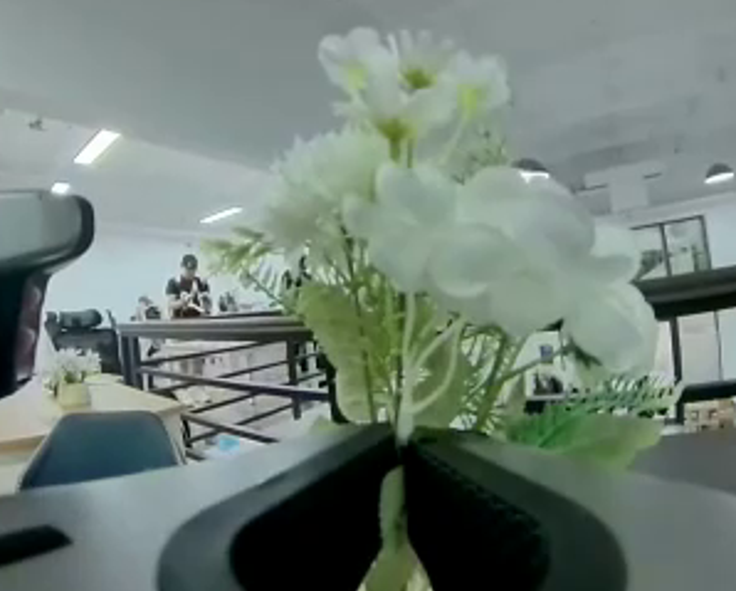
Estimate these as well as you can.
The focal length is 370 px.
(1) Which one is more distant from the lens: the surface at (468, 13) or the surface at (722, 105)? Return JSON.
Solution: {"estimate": "surface at (722, 105)"}
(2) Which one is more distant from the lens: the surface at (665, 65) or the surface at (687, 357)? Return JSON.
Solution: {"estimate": "surface at (687, 357)"}
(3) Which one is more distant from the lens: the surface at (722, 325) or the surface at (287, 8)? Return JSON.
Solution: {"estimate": "surface at (722, 325)"}
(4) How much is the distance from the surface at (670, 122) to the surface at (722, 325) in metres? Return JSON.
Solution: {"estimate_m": 4.00}
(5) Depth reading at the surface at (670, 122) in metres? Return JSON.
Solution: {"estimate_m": 4.25}
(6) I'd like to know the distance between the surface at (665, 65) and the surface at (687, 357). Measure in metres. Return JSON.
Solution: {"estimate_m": 5.58}
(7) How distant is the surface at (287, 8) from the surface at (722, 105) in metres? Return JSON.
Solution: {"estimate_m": 5.94}
